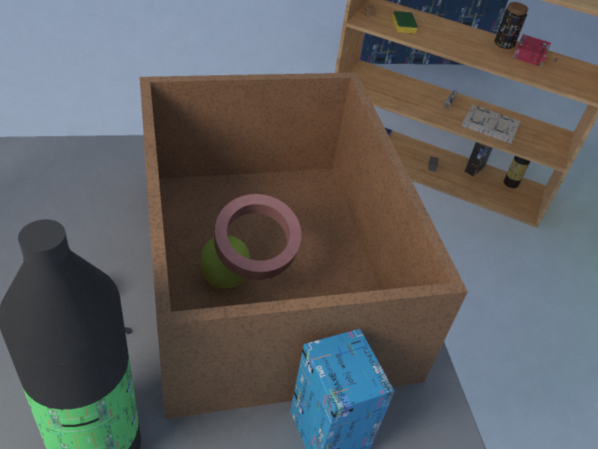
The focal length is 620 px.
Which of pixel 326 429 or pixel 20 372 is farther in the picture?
pixel 326 429

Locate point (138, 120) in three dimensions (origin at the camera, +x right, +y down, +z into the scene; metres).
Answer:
(-0.630, -0.406, 2.424)

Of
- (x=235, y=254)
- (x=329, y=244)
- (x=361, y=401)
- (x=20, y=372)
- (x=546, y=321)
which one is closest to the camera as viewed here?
(x=20, y=372)

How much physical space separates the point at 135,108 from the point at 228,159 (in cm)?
168.4

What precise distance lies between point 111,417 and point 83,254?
328 mm

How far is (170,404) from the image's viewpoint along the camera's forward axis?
643mm

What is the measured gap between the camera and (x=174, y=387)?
0.622 m

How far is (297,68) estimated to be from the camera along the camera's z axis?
282.8 centimetres

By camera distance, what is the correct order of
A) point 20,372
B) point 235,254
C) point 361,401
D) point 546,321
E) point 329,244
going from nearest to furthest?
1. point 20,372
2. point 361,401
3. point 235,254
4. point 329,244
5. point 546,321

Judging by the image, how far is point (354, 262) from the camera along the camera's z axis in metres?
0.850

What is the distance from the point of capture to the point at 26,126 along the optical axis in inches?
91.45

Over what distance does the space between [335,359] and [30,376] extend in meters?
0.265

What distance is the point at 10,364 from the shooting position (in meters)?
0.688

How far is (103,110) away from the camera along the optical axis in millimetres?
2447

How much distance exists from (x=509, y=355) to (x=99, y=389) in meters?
1.564

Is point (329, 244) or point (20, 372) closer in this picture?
point (20, 372)

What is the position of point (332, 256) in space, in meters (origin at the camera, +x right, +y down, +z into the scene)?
(0.047, 0.044, 0.852)

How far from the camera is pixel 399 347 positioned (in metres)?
0.660

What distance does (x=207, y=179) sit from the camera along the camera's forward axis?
93.6 centimetres

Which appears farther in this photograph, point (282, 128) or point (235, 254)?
point (282, 128)

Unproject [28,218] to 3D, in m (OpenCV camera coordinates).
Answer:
(-0.368, -0.008, 0.844)

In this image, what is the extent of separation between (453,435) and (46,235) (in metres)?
0.490

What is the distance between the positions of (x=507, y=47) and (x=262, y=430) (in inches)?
69.15
